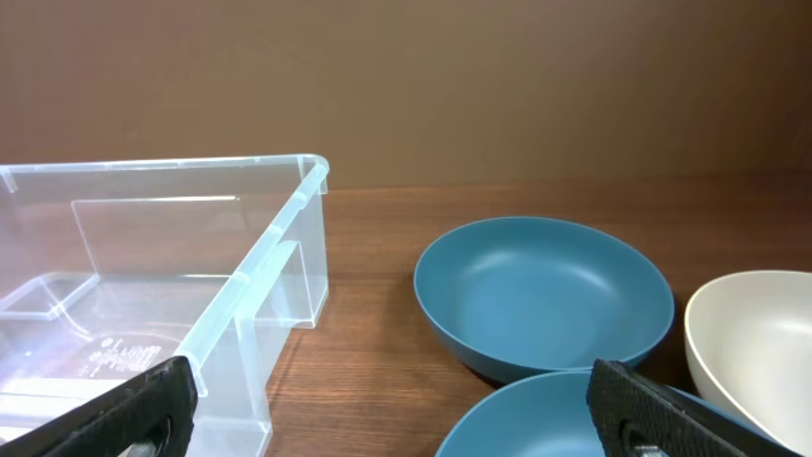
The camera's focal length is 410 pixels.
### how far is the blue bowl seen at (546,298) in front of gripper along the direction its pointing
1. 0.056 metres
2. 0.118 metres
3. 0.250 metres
3

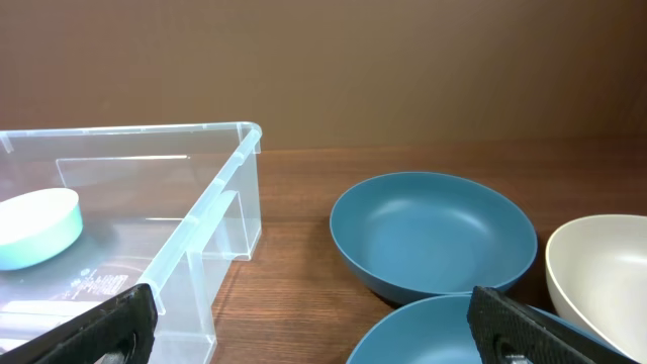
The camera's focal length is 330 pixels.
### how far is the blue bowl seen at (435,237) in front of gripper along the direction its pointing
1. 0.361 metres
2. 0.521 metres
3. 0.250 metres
3

